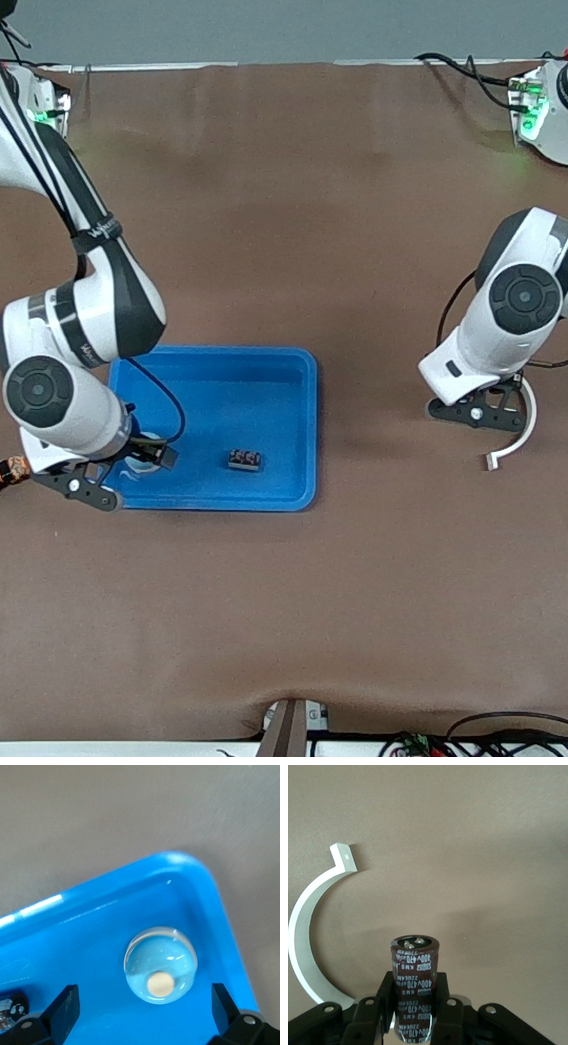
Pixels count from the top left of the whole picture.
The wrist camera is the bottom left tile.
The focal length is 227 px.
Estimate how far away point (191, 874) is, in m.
0.16
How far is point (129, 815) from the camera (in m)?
0.18
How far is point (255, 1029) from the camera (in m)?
0.10
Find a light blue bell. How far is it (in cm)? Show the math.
Location: (160, 966)
Endpoints: (143, 931), (177, 999)
Size in pixels = √((177 − 143)² + (999 − 931)²) = 76 px
Real size ≈ 6.2 cm
Distance = focal length × real size ÷ size in pixels = 227 × 6.2 ÷ 76 = 18.5 cm
